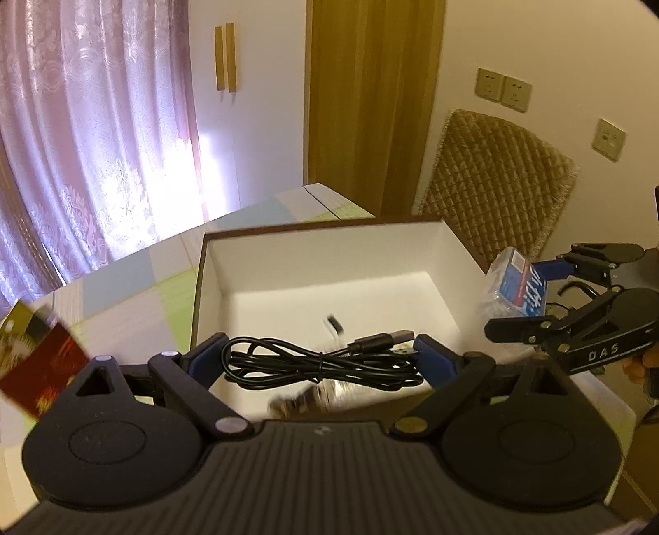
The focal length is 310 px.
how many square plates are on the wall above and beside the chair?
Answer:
there are three square plates on the wall.
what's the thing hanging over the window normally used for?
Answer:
blocking light and giving privacy
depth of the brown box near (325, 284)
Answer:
47.1 centimeters
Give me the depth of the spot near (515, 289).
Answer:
19.1 centimeters
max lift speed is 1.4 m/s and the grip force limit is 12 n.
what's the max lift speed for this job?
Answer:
1.4 m/s
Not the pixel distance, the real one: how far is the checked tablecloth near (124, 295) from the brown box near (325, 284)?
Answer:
33.5 centimeters
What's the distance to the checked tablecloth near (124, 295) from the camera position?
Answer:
43.1 centimeters
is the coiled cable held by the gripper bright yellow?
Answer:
no, the coiled cable is black.
